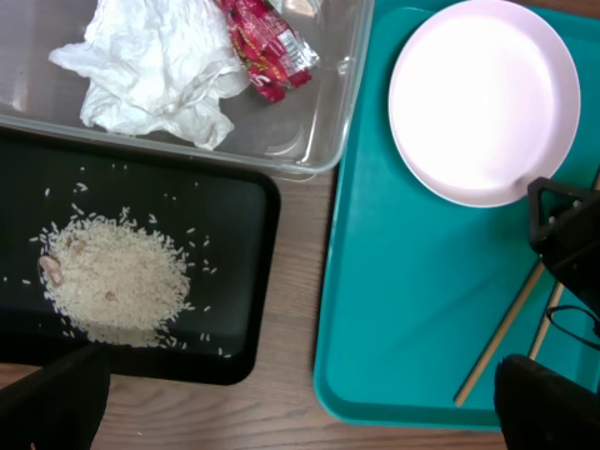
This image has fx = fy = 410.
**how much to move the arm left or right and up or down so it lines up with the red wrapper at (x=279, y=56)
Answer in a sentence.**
To line the gripper up with the red wrapper at (x=279, y=56), it should move 2.1 cm left and 5.0 cm up.

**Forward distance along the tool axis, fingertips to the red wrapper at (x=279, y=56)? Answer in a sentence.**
Counting only the direction the gripper points, the red wrapper at (x=279, y=56) is ahead of the jaw tips by 29.8 cm.

